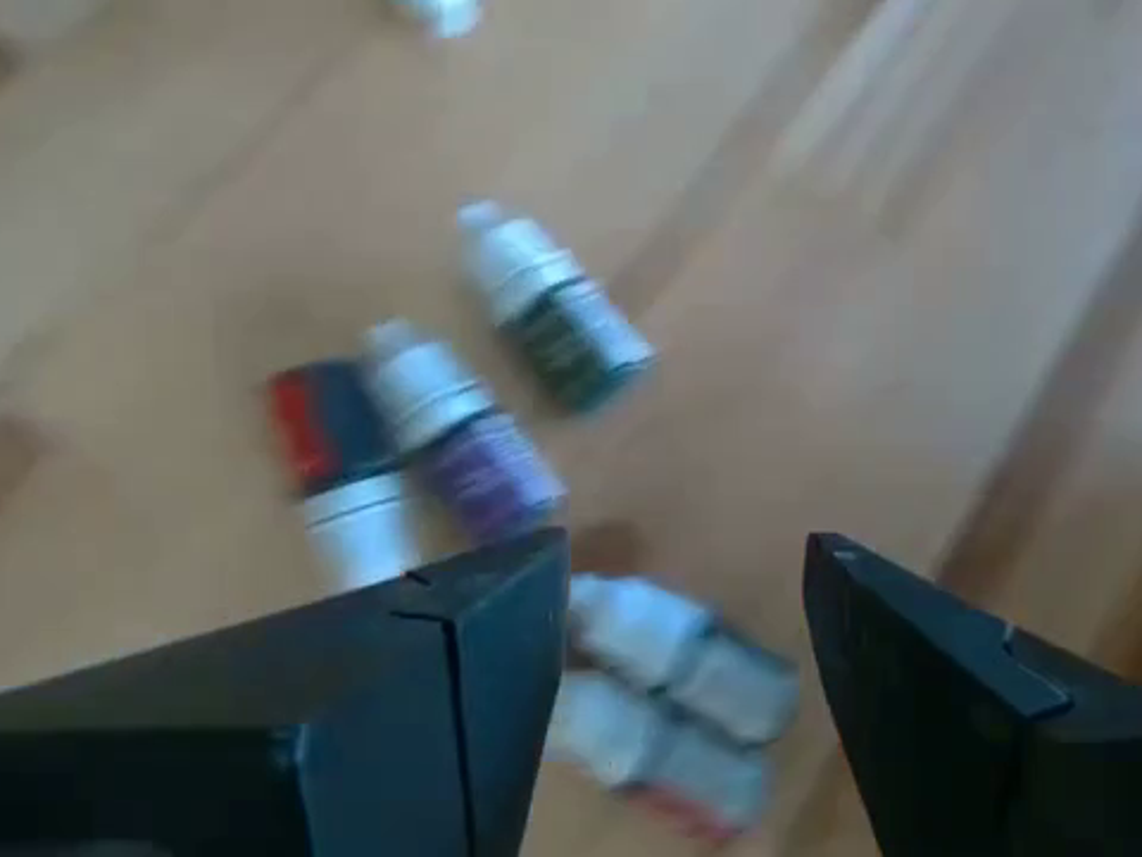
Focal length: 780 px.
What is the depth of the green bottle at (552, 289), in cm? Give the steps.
Actual size ≈ 2.0 cm
Edges: (504, 332), (579, 267)
Apparent size = √((579 - 504)² + (332 - 267)²) = 99 px
Depth = focal length · actual size / apparent size = 780 · 2.0 / 99 = 15.8 cm
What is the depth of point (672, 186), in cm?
17.9
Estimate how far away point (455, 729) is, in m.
0.060
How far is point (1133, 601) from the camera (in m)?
0.185
